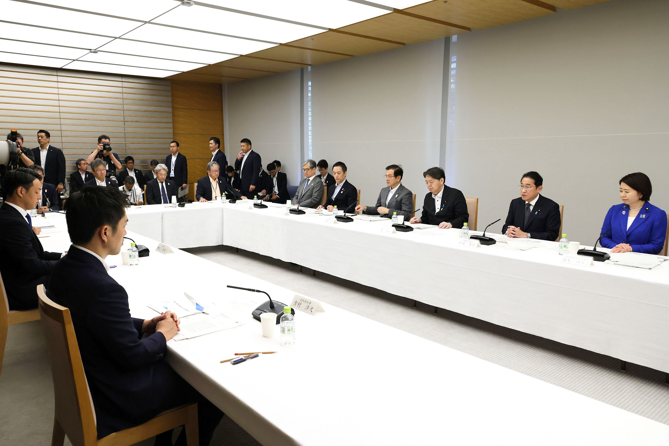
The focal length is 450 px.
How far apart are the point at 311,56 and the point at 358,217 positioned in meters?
3.54

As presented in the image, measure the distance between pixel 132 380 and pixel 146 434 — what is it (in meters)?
0.21

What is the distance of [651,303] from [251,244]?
4262mm

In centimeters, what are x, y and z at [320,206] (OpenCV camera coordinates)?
(-18, -21, 562)

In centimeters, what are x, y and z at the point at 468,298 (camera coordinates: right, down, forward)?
(101, 57, 338)

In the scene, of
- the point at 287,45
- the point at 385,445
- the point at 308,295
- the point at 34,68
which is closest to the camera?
the point at 385,445

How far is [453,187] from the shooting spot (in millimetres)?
6445

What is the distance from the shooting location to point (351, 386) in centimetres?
143

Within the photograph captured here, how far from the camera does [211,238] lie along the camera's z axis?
6.07 m

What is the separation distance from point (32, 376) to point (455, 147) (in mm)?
5394

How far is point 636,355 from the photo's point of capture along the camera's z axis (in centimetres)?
257

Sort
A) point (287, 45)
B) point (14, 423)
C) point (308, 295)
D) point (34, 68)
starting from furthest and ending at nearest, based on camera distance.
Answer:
point (34, 68) > point (287, 45) > point (308, 295) > point (14, 423)

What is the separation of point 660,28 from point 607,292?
11.0 feet

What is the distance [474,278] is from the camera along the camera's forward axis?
3.31 metres

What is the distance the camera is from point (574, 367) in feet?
9.48

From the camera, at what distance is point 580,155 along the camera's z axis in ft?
16.7

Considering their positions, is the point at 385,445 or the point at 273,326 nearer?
the point at 385,445

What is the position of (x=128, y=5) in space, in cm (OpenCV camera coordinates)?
(-205, -216, 443)

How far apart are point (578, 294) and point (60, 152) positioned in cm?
797

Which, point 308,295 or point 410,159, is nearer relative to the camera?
point 308,295

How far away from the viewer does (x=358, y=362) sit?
1.60 m

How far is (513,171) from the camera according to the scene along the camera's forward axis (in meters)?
5.70
